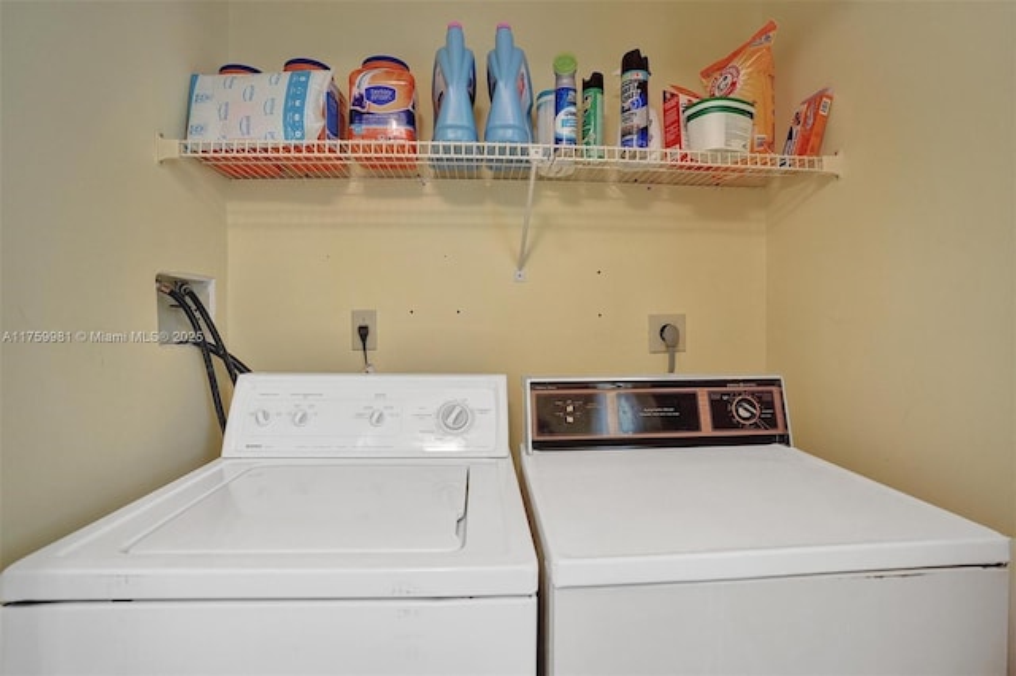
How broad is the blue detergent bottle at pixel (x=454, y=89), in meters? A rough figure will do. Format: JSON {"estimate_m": 0.10}
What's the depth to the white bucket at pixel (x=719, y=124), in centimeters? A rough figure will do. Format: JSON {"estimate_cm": 127}
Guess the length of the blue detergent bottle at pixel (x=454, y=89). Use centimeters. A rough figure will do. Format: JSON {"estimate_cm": 28}
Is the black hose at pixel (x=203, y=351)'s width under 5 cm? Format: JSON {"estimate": true}
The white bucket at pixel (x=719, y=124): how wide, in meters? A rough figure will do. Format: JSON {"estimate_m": 0.15}
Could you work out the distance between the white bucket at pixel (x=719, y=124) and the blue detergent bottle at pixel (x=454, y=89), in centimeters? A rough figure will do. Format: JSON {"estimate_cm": 61}
